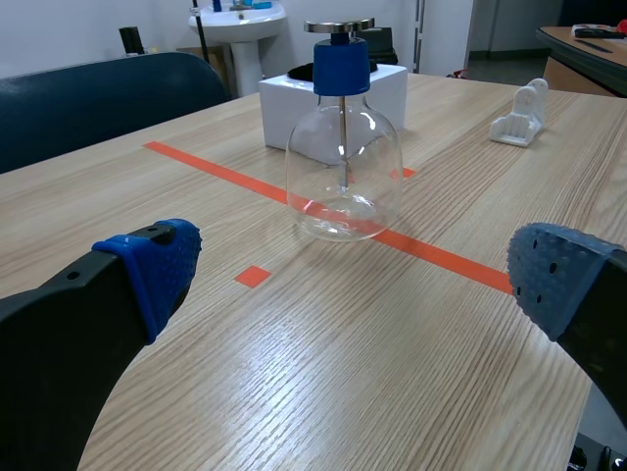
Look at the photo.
Input: What distance is the small white stand @ column 523, row 116 from the camera at?
Output: 0.453 m
Input: I'm wondering how far the flask @ column 343, row 162 is from the small white stand @ column 523, row 116.
Output: 0.303 m
Input: The flask @ column 343, row 162 is less than 0.6 m from camera, true? (yes/no)
Output: yes
Input: The surface at column 139, row 78 or the surface at column 208, row 454: which one is farther away from the camera?
Output: the surface at column 139, row 78
Input: Distance of the surface at column 139, row 78 relative to the surface at column 594, row 194?
Output: 0.662 m
Input: Q: distance between the surface at column 208, row 454 and the surface at column 89, row 370?
Output: 0.127 m
Input: what depth is the surface at column 89, row 370 at
Output: 0.073 m
Input: how far away is the surface at column 2, row 289 from the camera in this shot
Output: 0.280 m
